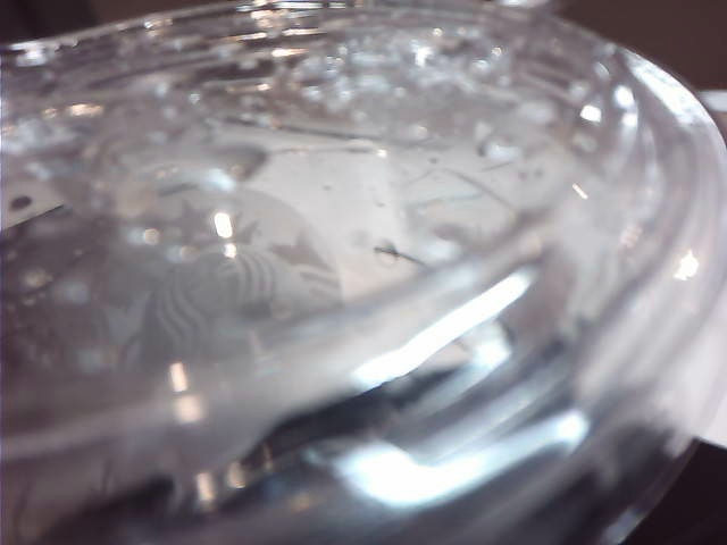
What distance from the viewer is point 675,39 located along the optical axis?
40.4 centimetres

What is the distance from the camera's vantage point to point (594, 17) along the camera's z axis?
43.5 centimetres
